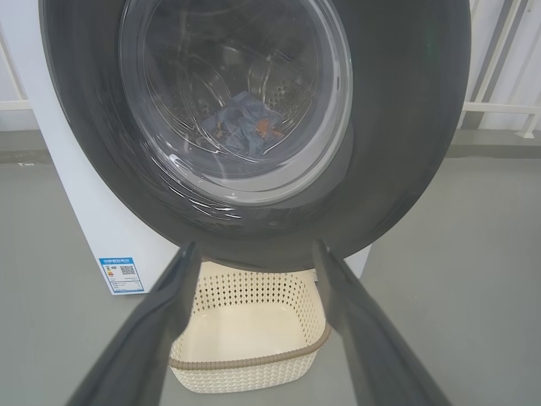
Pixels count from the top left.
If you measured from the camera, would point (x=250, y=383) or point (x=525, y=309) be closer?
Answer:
Point (x=250, y=383)
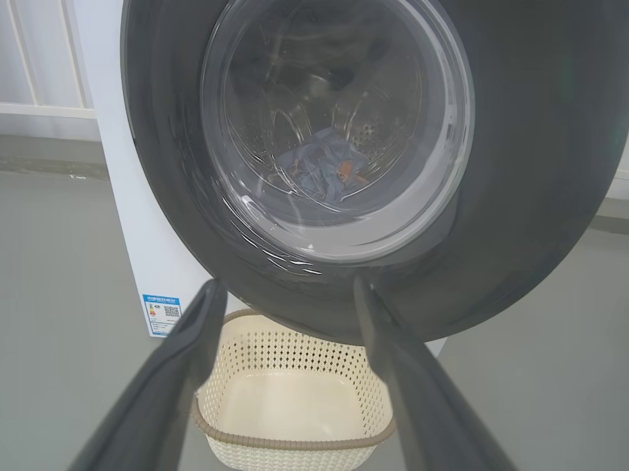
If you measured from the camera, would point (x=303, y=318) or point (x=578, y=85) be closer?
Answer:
Point (x=578, y=85)
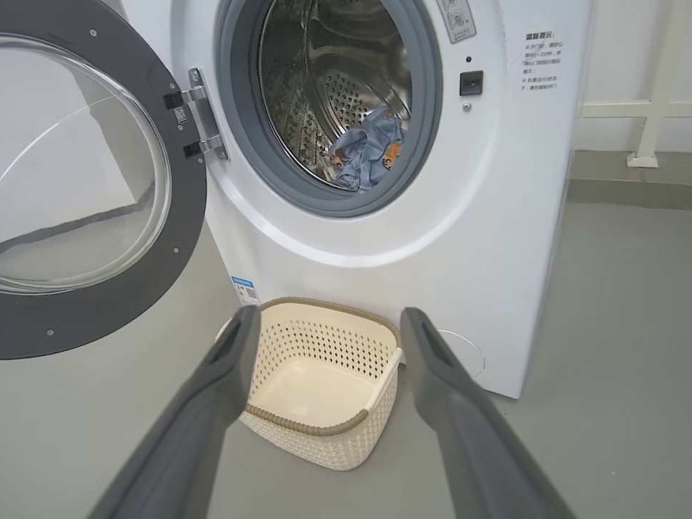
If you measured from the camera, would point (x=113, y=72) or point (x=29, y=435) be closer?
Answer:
Point (x=113, y=72)
